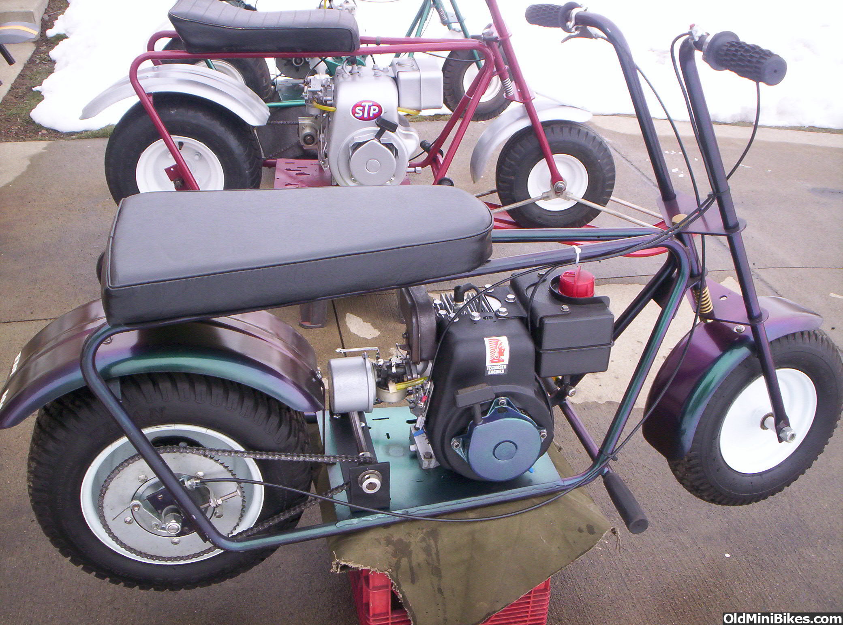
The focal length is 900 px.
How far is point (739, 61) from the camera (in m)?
1.12
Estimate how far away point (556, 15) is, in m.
1.41
